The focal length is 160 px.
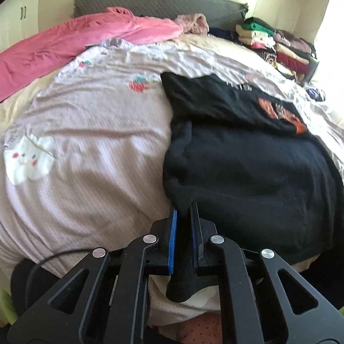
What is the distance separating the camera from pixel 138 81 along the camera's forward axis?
1.056ft

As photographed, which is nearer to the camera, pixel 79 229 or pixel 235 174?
pixel 79 229

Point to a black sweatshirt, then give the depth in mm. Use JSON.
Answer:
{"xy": [248, 169], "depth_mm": 196}

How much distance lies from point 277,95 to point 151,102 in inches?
17.89

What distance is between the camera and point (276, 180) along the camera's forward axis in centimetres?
19.8

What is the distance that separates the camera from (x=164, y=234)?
0.269 feet

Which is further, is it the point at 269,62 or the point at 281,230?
the point at 269,62

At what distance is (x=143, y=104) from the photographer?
0.27 metres

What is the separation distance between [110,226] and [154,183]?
6.7cm

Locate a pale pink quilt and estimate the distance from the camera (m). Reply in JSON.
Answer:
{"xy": [77, 148], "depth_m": 0.198}

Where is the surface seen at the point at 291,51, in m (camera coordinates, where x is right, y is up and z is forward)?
(1.307, 1.343, 1.052)

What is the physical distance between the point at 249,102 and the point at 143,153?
0.27 metres

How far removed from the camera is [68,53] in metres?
0.45

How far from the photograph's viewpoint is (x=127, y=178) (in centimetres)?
17.6

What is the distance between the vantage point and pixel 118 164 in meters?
0.18

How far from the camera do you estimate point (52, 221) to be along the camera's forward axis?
0.464 feet

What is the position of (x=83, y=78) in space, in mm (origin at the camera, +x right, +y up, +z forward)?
(-241, 247, 336)

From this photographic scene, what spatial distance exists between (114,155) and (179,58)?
42.8 centimetres

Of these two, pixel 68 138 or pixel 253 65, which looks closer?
pixel 68 138
